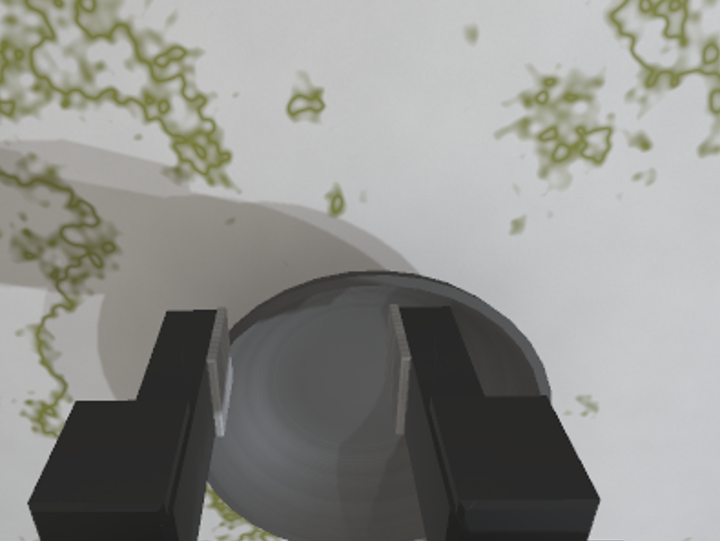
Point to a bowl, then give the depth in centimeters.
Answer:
(334,405), 20.9 centimeters

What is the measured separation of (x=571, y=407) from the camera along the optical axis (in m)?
0.222

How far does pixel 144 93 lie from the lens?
0.159 m

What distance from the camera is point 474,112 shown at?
0.557 feet

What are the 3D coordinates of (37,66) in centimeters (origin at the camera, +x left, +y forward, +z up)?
(8.5, 15.2, 5.4)

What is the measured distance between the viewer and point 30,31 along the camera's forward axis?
148 mm

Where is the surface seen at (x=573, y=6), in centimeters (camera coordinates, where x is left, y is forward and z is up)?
(-5.2, 16.0, 6.6)

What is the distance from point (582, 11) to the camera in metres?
0.161

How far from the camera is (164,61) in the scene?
6.11 inches

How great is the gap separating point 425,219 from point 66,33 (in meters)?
0.110

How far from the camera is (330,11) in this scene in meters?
0.154

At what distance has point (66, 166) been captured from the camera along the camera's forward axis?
16.5 centimetres
